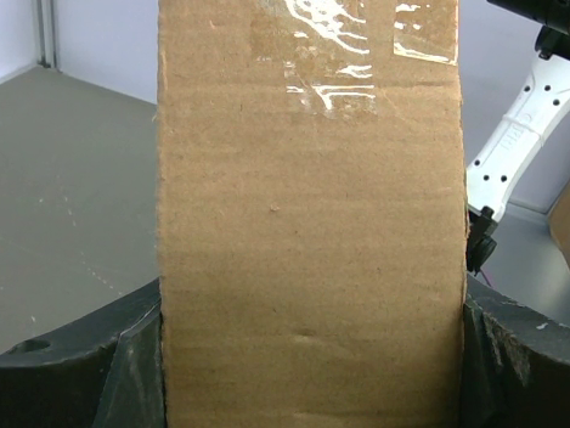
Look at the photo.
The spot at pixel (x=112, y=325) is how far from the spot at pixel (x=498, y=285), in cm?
69.9 cm.
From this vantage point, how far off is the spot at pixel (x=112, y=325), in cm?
8.9 cm.
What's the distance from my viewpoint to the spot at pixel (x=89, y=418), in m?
0.069 m.
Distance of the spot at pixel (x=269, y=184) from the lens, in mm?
95 mm.
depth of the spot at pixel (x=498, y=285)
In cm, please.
68.9 cm.
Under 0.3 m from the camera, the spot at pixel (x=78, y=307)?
No.
